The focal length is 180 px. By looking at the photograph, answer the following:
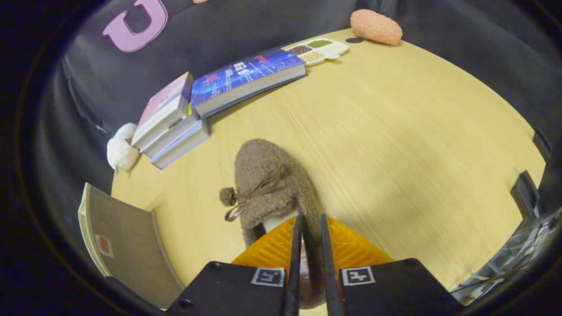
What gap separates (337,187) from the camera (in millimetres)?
232

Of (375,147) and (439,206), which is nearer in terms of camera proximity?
(439,206)

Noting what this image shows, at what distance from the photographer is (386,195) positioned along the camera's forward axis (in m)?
0.20

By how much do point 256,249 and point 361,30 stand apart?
61.3 centimetres

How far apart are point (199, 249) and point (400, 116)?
424 millimetres

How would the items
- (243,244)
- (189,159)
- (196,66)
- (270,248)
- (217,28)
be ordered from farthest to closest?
1. (196,66)
2. (217,28)
3. (189,159)
4. (243,244)
5. (270,248)

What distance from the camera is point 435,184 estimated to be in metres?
0.18

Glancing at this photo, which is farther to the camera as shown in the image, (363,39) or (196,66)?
(196,66)

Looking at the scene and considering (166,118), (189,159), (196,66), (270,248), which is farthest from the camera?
(196,66)

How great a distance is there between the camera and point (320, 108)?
31.4cm

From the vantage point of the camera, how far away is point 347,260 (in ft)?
0.27

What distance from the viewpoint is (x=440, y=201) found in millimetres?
168

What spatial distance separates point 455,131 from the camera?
0.657 feet

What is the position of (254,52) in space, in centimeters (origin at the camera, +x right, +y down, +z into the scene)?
(-13.5, -50.1, 65.1)

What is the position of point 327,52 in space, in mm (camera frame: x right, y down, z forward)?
(108, -320, 402)

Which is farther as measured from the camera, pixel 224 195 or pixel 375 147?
pixel 375 147

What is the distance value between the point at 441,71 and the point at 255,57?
1.658 feet

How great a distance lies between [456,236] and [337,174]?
0.664 ft

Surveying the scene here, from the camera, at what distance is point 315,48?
0.44m

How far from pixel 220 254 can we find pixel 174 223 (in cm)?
12.8

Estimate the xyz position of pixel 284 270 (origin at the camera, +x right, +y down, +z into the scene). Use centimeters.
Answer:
(-0.2, 6.2, 7.4)

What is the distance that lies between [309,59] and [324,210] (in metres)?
0.41

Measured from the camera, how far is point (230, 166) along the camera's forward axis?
1.028ft
